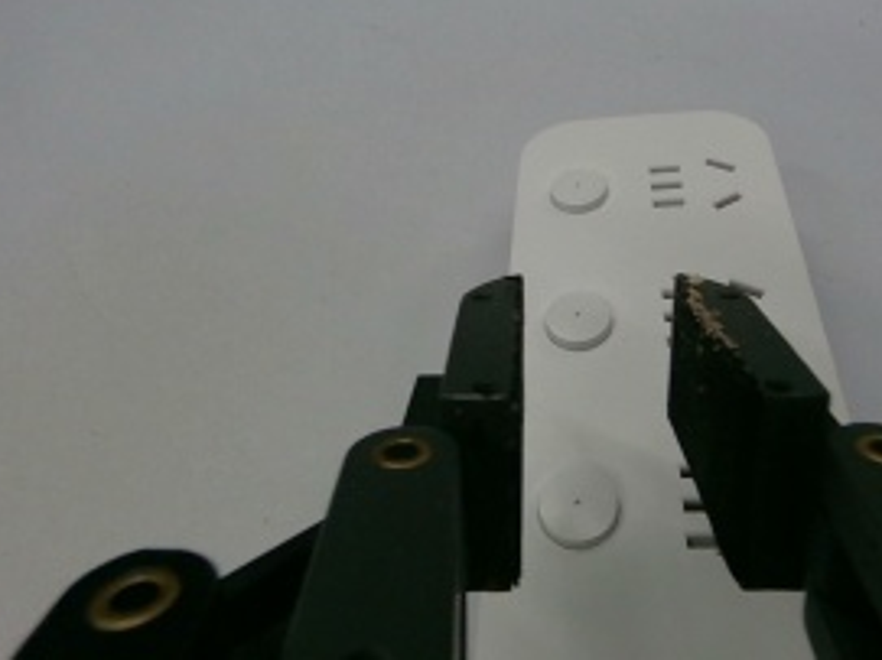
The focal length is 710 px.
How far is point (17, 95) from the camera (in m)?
0.314
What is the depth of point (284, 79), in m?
0.294
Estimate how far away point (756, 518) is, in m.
0.073
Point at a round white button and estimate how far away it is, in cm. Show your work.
Position in the image: (577, 320)
Edges: (545, 321), (613, 321)
Size in pixels = 613 - 545 = 68 px
Physical size ≈ 1.4 cm
Depth = focal length × physical size / size in pixels = 710 × 1.4 / 68 = 14.6 cm
